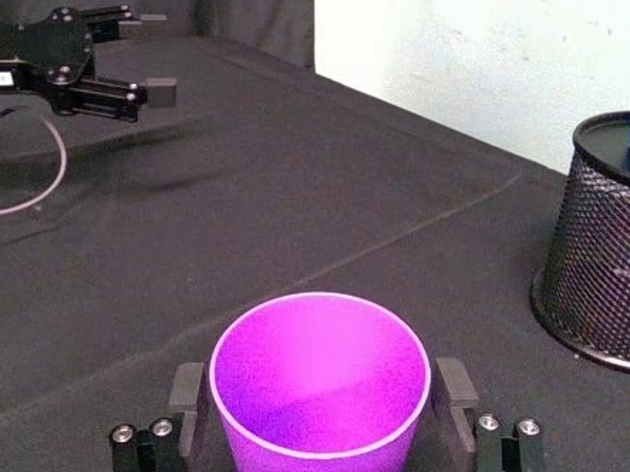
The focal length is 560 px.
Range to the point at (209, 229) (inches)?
14.9

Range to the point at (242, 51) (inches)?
29.7

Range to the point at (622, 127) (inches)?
11.0

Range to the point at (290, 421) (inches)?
7.2

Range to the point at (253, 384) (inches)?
6.7

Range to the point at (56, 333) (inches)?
11.4

